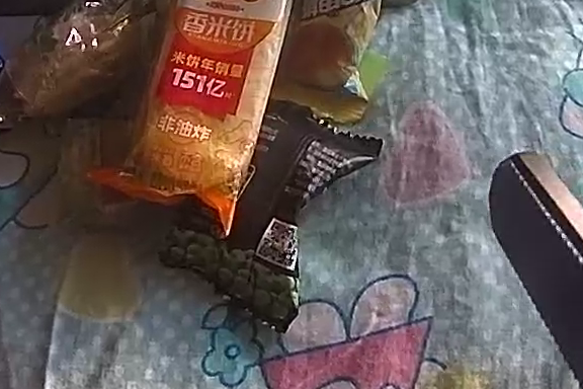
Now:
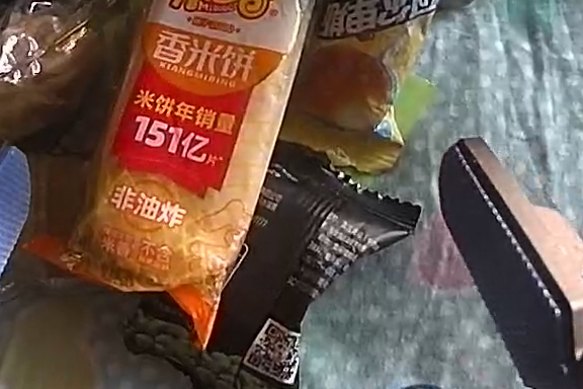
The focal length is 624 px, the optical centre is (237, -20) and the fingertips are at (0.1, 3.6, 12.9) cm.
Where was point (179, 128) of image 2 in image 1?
[204, 76]
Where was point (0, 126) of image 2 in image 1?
[62, 95]
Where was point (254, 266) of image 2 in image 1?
[259, 183]
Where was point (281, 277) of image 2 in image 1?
[280, 187]
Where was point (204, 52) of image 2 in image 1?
[219, 24]
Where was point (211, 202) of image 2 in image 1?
[228, 123]
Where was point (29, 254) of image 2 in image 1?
[90, 185]
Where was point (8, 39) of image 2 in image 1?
[72, 24]
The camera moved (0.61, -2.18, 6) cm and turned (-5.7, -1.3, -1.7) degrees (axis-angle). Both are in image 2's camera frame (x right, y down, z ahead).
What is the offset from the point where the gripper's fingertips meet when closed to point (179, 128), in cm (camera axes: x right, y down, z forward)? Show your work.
Same point in image 1: (204, 76)
Lens distortion: small
Without the rotation = (204, 76) rotated by (5.7, 1.3, 1.7) degrees = (217, 12)
Disparity in y = 12 - 128 = -116 px
Pixels from centre = 12 - (-20) = 32 px
Depth = (focal length * move down - pixels from centre * move ahead) / disparity = (624 * (-2.18) - 32 * 6) / (-116) = (-1360.32 - 192) / (-116) = -1552.32 / (-116) = 13.4 cm
Right of the camera = (x - centre x) * depth / focal length = (179 - 237) * 13.4 / 624 = -1.2 cm
Down from the camera = (y - centre y) * depth / focal length = (128 - (-20)) * 13.4 / 624 = 3.2 cm
From the fingertips = (right, down, depth) - fingertips = (-1.2, 3.2, 13.4) - (0.1, 3.6, 12.9) = (-1.3, -0.4, 0.5) cm
Between the fingers? maybe
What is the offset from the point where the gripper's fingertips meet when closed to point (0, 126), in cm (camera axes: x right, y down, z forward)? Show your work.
Same point in image 1: (62, 95)
Lens distortion: significant, but it mostly cancels in the depth
Without the rotation = (62, 95) rotated by (5.7, 1.3, 1.7) degrees = (77, 26)
Disparity in y = 26 - 126 = -100 px
Pixels from centre = 26 - (-20) = 46 px
Depth = (focal length * move down - pixels from centre * move ahead) / disparity = (624 * (-2.18) - 46 * 6) / (-100) = (-1360.32 - 276) / (-100) = -1636.32 / (-100) = 16.4 cm
Right of the camera: about -6.7 cm
Down from the camera: about 4.1 cm
From the fingertips = (right, down, depth) - fingertips = (-6.7, 4.1, 16.4) - (0.1, 3.6, 12.9) = (-6.8, 0.5, 3.5) cm
Between the fingers? no
